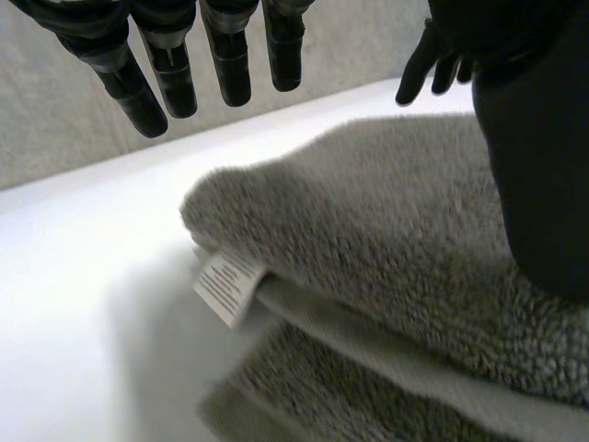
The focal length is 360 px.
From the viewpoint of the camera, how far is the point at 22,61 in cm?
51.6

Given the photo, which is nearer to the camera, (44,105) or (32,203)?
(32,203)

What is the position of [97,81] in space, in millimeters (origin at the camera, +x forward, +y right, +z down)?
(572, -317, -228)

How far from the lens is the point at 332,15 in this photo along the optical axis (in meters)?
0.77

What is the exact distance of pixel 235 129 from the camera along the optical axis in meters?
0.66

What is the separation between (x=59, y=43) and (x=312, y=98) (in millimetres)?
472

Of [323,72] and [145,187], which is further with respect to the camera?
[323,72]

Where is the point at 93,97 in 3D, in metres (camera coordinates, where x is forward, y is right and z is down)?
(0.575, -0.324, -0.204)

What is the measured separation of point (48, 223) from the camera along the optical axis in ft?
1.17

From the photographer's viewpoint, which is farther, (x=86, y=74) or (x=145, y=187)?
(x=86, y=74)

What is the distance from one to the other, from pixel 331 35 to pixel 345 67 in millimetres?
77

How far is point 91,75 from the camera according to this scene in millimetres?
565

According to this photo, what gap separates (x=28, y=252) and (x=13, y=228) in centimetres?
7.4

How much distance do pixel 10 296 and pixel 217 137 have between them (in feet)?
1.36

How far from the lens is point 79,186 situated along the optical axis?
0.47 meters

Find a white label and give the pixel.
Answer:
(225, 288)

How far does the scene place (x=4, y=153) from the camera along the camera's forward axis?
20.99 inches

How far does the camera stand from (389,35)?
86.8 cm
